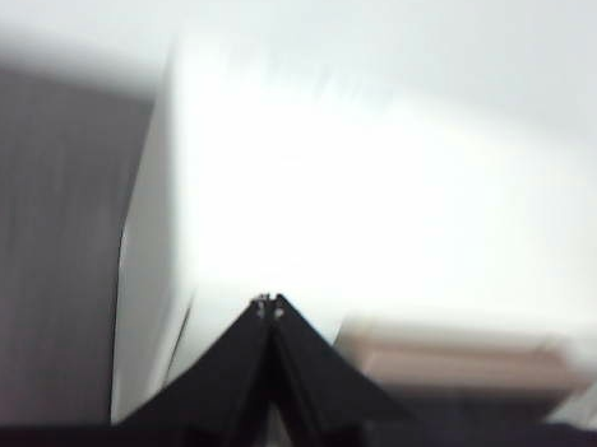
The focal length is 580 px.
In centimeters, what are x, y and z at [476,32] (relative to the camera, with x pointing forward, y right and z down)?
(78.8, 24.0, -26.0)

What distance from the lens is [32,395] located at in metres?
0.390

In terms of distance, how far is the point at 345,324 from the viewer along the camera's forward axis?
11.18 inches

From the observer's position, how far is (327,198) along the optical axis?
31.9 centimetres

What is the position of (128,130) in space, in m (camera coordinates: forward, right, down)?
(0.650, -0.195, -0.107)

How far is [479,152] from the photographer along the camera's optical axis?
0.434 metres

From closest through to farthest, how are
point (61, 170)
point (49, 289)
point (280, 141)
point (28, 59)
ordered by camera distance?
point (280, 141) → point (49, 289) → point (61, 170) → point (28, 59)

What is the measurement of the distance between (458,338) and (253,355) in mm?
232

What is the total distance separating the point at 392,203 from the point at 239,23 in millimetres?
462

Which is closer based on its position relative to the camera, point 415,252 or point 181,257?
point 181,257

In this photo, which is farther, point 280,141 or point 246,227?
point 280,141

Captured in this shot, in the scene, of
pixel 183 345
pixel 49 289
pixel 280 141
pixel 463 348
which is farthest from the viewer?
pixel 49 289

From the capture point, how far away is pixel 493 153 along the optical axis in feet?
1.452

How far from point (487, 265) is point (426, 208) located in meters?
0.048

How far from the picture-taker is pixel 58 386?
40.1 cm

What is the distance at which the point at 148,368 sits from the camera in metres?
0.285

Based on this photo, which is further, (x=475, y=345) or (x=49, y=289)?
(x=49, y=289)

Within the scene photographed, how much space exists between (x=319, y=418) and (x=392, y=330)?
0.219 meters

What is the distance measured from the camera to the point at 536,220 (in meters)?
0.389

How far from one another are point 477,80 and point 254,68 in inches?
21.30

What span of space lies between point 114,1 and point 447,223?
1.685 ft

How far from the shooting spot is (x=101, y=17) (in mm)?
677

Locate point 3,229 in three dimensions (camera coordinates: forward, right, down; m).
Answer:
(0.485, -0.251, 0.005)
